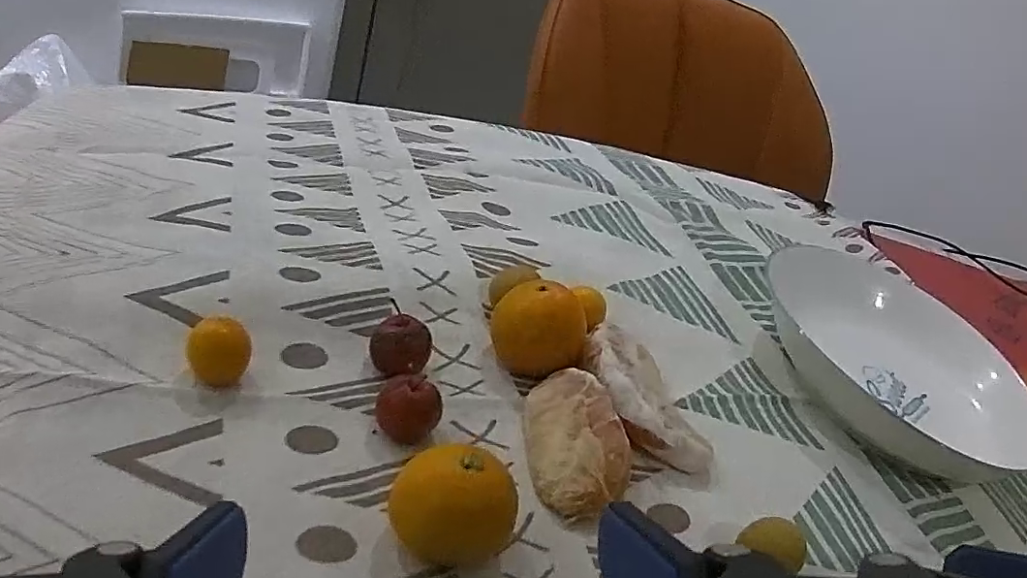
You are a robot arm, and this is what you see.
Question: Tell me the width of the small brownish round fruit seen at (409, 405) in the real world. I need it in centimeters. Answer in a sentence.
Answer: Edge to edge, the small brownish round fruit seen at (409, 405) spans 2.5 cm.

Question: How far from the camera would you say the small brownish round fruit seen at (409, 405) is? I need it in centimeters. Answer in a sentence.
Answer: From the look of it, the small brownish round fruit seen at (409, 405) is 25.6 cm from the camera.

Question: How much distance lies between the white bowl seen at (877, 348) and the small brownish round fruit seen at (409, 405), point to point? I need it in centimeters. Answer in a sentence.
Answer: As the crow flies, the white bowl seen at (877, 348) to the small brownish round fruit seen at (409, 405) is 33.0 cm.

